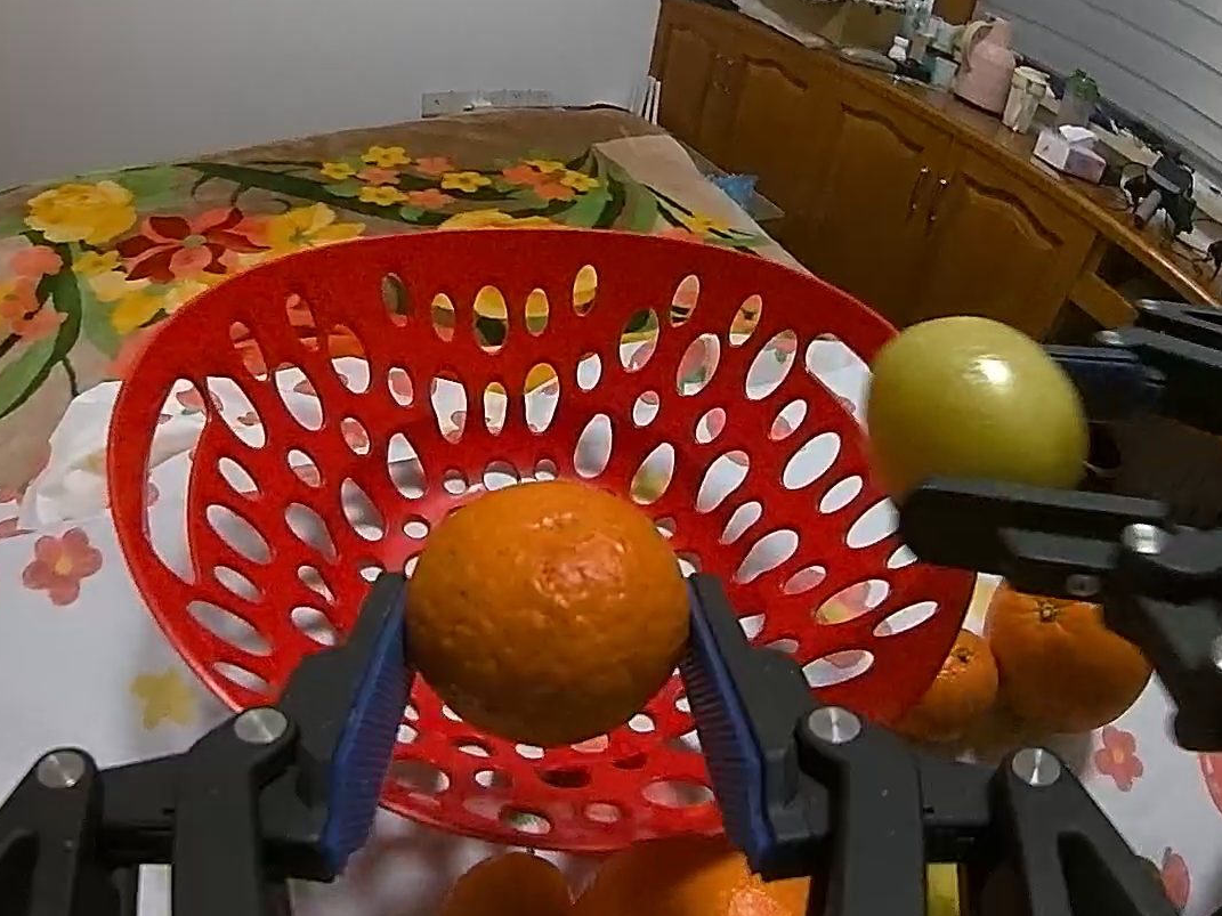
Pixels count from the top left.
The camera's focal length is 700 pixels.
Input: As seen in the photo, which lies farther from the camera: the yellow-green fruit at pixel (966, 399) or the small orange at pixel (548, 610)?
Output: Looks like the yellow-green fruit.
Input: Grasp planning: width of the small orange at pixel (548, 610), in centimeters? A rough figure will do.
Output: That'd be about 4 cm.
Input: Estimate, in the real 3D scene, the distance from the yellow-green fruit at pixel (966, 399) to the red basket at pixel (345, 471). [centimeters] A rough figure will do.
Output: About 20 cm apart.
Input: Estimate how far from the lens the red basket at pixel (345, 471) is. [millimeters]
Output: I'd estimate 246 mm.
